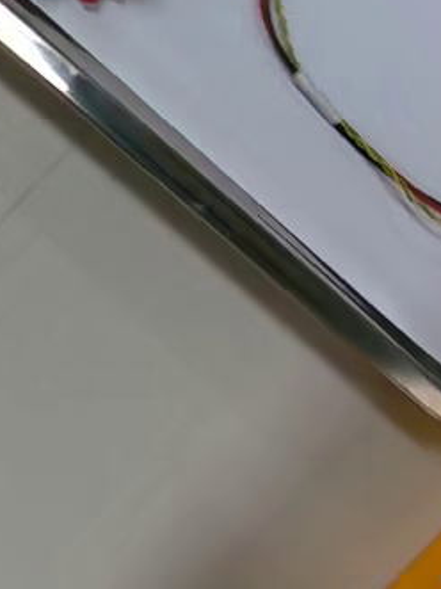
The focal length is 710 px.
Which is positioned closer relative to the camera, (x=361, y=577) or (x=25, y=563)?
(x=25, y=563)

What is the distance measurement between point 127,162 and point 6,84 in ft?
0.180

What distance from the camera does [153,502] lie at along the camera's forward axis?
0.903ft

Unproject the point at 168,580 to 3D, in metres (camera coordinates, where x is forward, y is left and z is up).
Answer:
(0.276, 0.021, -0.116)

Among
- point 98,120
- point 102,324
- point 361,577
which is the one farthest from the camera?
point 361,577

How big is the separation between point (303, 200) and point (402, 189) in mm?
39

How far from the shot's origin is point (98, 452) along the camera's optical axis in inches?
10.69

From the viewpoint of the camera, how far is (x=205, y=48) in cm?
27.6

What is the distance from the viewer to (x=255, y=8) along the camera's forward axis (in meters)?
0.278

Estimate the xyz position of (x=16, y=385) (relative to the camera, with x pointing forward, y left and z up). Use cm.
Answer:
(26.6, 7.9, -3.5)

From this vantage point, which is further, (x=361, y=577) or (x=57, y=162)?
(x=361, y=577)

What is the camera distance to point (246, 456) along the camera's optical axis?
282 mm

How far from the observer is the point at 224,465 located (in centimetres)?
28.0

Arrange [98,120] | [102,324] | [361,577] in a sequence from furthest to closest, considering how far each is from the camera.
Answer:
[361,577] → [102,324] → [98,120]

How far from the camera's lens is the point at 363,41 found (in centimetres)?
28.5

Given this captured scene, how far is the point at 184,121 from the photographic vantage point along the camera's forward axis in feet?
0.912

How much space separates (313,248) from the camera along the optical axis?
0.940 feet

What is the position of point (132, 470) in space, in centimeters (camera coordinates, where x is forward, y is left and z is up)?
(27.4, 3.5, -7.0)

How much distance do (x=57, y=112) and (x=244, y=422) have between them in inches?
5.57

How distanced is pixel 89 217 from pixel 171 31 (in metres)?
0.077

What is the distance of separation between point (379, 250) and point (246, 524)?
0.122m
